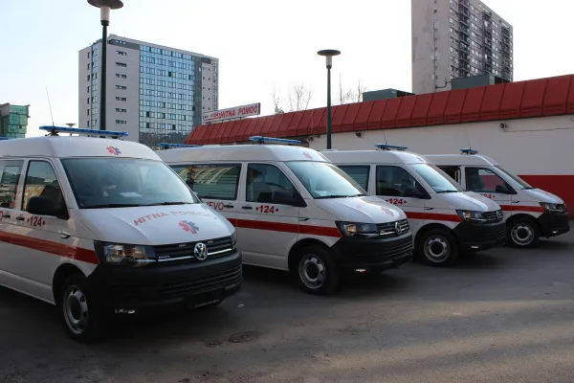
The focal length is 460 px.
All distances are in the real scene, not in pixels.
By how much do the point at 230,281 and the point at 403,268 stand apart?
14.4ft

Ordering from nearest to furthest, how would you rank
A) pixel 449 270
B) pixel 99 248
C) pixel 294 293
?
1. pixel 99 248
2. pixel 294 293
3. pixel 449 270

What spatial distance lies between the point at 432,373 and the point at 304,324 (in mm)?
1700

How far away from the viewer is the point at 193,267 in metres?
4.47

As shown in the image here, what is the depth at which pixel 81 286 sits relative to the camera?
4418 millimetres

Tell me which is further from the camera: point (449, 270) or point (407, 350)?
point (449, 270)

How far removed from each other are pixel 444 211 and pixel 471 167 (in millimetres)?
2769

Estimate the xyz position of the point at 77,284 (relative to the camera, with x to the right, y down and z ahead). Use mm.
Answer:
(-2038, 909, 4469)

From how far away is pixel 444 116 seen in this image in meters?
17.4

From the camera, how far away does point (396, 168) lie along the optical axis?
29.4 ft

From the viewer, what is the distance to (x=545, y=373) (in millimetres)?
3902

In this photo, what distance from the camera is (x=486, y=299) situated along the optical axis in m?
6.30

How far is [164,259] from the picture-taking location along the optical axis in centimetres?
435

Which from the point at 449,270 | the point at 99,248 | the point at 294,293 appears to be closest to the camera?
the point at 99,248

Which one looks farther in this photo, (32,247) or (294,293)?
(294,293)

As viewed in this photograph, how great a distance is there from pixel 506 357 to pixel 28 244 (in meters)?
5.09

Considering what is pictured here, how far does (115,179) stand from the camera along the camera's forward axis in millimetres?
5215

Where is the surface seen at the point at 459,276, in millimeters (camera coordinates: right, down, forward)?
(2931, 1437, 7781)

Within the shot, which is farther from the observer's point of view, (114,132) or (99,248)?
(114,132)

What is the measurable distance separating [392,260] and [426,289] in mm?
887

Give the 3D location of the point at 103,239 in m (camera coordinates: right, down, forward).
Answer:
(-1.73, 0.45, 4.32)

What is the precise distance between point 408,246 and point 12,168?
5.42 metres

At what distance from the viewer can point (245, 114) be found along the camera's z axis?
27.2 metres
